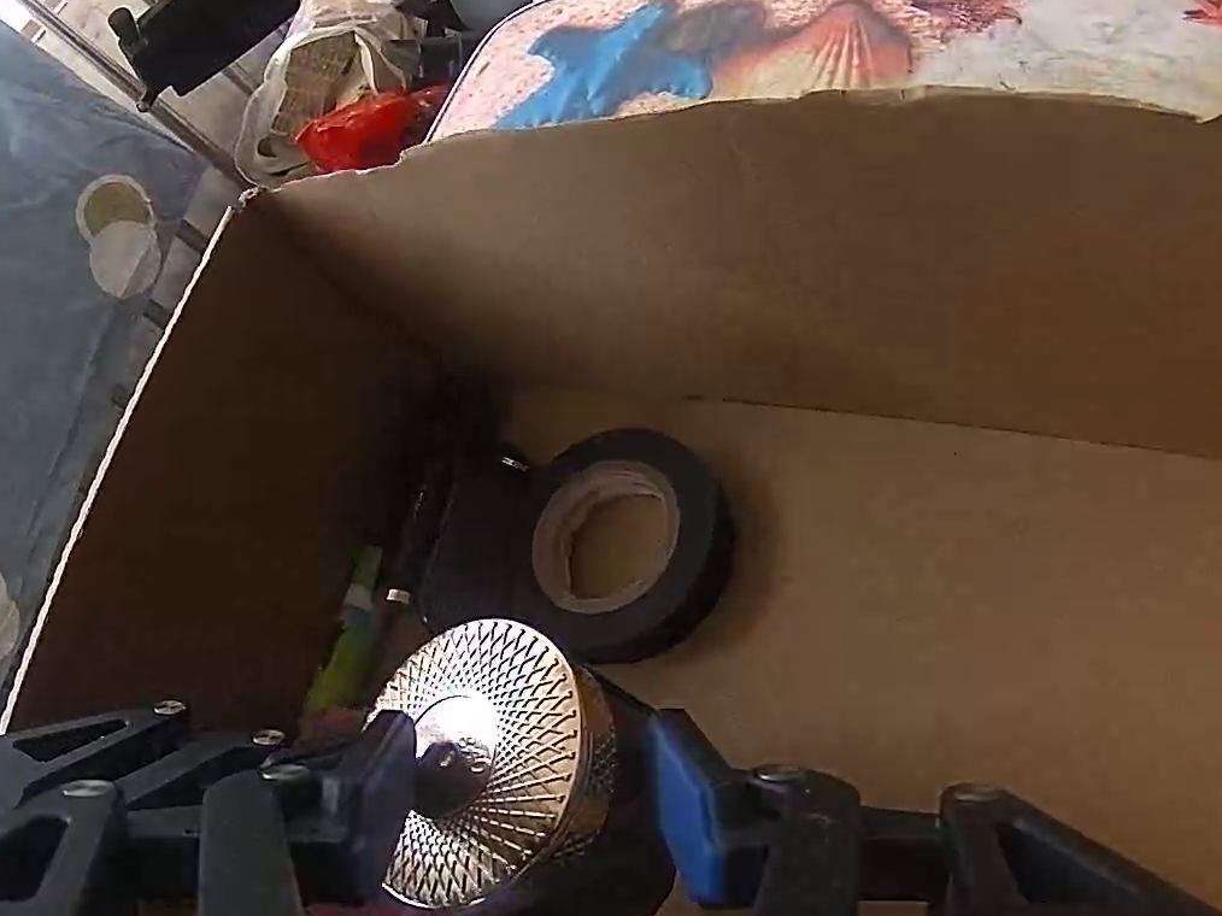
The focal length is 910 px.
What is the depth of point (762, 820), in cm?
9.4
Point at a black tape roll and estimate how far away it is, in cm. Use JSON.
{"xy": [641, 620], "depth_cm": 24.5}
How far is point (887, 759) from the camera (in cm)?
20.8
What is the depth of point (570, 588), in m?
0.27
